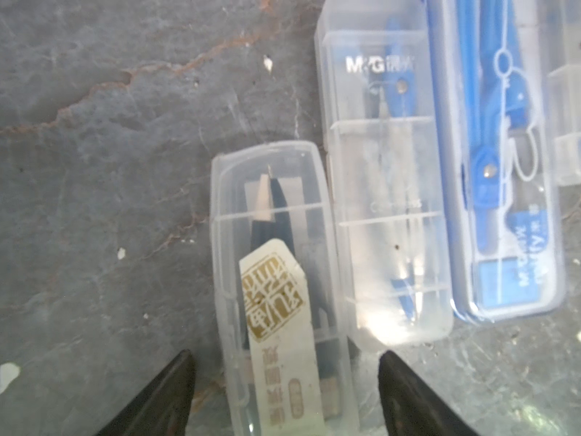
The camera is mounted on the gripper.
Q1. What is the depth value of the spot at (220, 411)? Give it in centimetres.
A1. It's roughly 9.8 centimetres from the lens.

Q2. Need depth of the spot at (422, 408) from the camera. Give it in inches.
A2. Depth: 2.6 inches.

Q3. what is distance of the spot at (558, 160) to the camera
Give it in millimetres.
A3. Depth: 120 millimetres.

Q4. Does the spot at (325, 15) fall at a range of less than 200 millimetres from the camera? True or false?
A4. True

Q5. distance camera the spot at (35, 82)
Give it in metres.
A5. Looks like 0.090 metres.

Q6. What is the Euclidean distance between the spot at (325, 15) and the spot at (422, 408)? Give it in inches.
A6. Somewhere around 5.3 inches.

